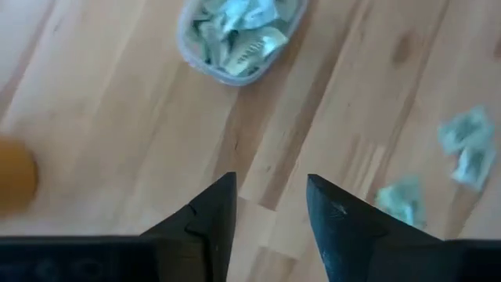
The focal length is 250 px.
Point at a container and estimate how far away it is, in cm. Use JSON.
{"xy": [223, 77], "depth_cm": 25.0}
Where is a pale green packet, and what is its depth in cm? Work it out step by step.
Pixel: (399, 199)
Edges: (376, 202), (423, 202)
Span in the image = 423 − 376 = 47 px
Real span ≈ 5.4 cm
Distance from the camera = focal length × real span ÷ span in the image = 250 × 5.4 ÷ 47 = 28.7 cm
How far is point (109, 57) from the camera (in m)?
0.277
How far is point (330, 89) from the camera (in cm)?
28.1
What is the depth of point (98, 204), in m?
0.275
